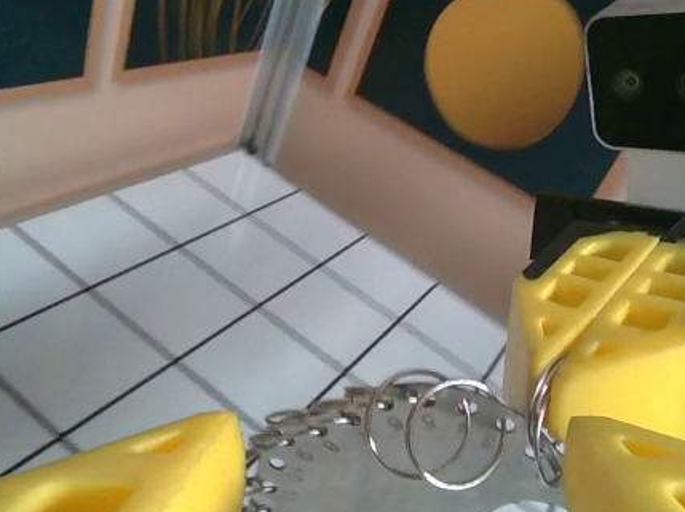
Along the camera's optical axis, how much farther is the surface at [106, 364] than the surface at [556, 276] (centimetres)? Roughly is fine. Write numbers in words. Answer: Thirty-three centimetres.
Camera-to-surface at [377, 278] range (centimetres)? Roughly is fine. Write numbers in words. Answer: Sixty-eight centimetres.
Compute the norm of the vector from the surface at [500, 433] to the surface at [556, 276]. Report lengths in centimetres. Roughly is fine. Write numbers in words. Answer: Four centimetres.
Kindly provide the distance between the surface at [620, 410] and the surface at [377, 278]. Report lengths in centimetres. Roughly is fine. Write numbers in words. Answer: Fifty-five centimetres.
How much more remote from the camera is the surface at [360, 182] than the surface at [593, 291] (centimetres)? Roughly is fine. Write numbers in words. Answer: Sixty-six centimetres.
